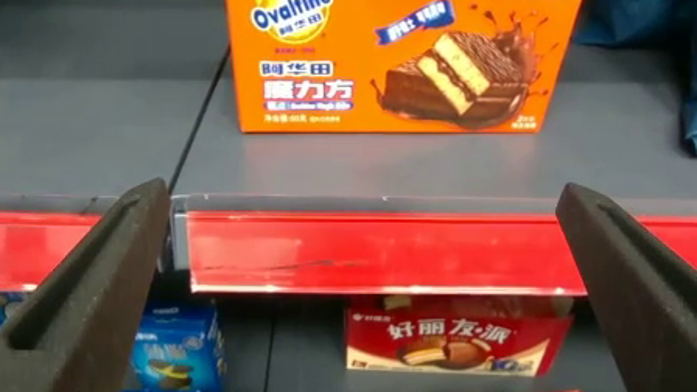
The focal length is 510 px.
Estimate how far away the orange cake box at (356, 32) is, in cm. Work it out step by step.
Physical size: about 17.0 cm
Endpoints: (231, 32), (570, 32)
Size in pixels = 570 - 231 = 339 px
Depth = focal length * physical size / size in pixels = 510 * 17.0 / 339 = 25.6 cm
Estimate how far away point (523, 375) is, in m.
0.59
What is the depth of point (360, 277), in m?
0.25
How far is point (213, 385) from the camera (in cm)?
56.8
